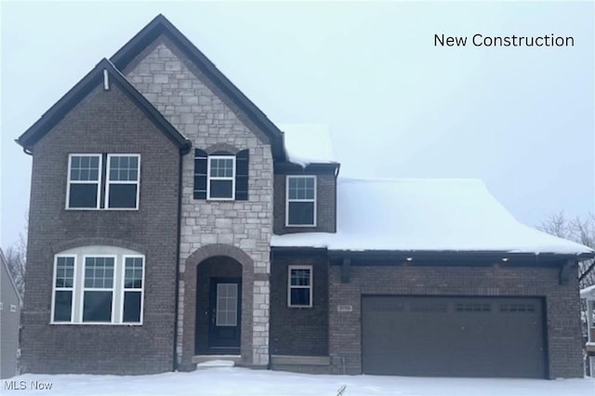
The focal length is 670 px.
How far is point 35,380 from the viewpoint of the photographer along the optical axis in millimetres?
15719

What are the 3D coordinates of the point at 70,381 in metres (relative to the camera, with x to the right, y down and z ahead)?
(-5.33, 4.30, 15.70)

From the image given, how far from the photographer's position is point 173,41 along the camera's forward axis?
18797 mm

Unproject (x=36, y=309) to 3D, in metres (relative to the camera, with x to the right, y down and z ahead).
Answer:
(-6.59, 2.81, 16.92)

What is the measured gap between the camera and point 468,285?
60.0ft

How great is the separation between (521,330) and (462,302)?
172cm

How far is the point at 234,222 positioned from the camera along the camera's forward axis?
17.9 metres

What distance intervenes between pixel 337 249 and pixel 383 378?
11.5 feet

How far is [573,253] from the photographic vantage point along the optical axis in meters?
17.7

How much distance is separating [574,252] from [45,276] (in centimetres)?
1373

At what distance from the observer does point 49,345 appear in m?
16.8

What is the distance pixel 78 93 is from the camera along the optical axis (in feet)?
58.2

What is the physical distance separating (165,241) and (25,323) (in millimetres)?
4042

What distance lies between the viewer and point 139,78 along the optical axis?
1870cm

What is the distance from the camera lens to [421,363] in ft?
59.6

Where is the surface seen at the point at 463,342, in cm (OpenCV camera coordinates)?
(451, 393, 1822)

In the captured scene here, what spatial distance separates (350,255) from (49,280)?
25.6 ft

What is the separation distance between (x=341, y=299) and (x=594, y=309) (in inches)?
1000
